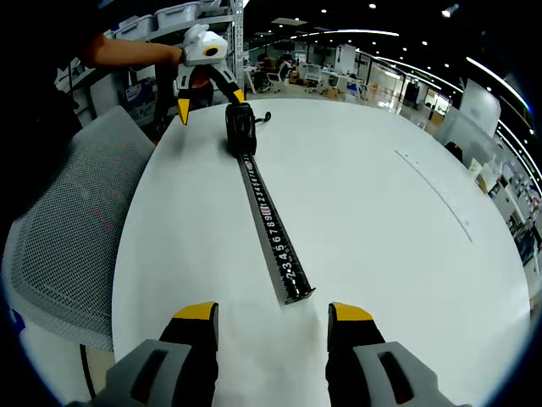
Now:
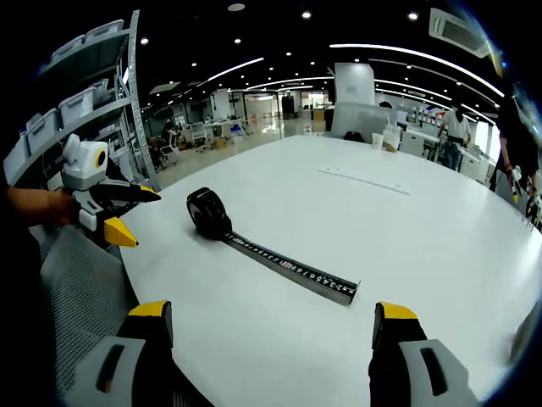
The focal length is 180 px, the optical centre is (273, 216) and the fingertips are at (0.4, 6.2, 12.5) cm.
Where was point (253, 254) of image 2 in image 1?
[248, 182]
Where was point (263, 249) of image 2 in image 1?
[261, 184]
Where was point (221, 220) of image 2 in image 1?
[246, 138]
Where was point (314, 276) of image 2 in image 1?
[278, 241]
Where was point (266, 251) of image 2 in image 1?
[261, 187]
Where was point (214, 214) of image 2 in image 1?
[239, 129]
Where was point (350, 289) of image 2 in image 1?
[299, 290]
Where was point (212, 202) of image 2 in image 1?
[243, 117]
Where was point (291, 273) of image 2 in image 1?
[261, 222]
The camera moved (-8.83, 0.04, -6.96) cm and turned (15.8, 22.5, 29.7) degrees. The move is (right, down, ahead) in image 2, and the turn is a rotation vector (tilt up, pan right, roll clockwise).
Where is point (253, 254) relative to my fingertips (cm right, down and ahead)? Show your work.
In image 1: (248, 182)
Lens distortion: small
Without the rotation = (248, 182) rotated by (-15.8, -22.5, -29.7) degrees = (168, 269)
Disparity in x = 168 - 253 = -85 px
Pixels from centre = 168 - 273 = -105 px
Depth = (focal length × move right - pixels from centre × move ahead) / disparity = (180 × (-8.83) - (-105) × (-6.96)) / (-85) = (-1589.4 - 730.8) / (-85) = -2320.2 / (-85) = 27.3 cm
Right of the camera ≈ -3.1 cm
Down from the camera ≈ 6.0 cm
From the fingertips = (right, down, depth) - fingertips = (-3.1, 6.0, 27.3) - (0.4, 6.2, 12.5) = (-3.5, -0.2, 14.8) cm
Between the fingers? no
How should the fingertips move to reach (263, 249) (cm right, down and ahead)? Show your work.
In image 1: (261, 184)
Lens distortion: small
Without the rotation = (261, 184) rotated by (-15.8, -22.5, -29.7) degrees = (184, 263)
Disparity in x = 184 - 263 = -79 px
Pixels from centre = 184 - 273 = -89 px
Depth = (focal length × move right - pixels from centre × move ahead) / disparity = (180 × (-8.83) - (-89) × (-6.96)) / (-79) = (-1589.4 - 619.44) / (-79) = -2208.84 / (-79) = 28.0 cm
Right of the camera ≈ -1.5 cm
Down from the camera ≈ 5.3 cm
From the fingertips = (right, down, depth) - fingertips = (-1.5, 5.3, 28.0) - (0.4, 6.2, 12.5) = (-1.9, -0.9, 15.5) cm
Between the fingers? no
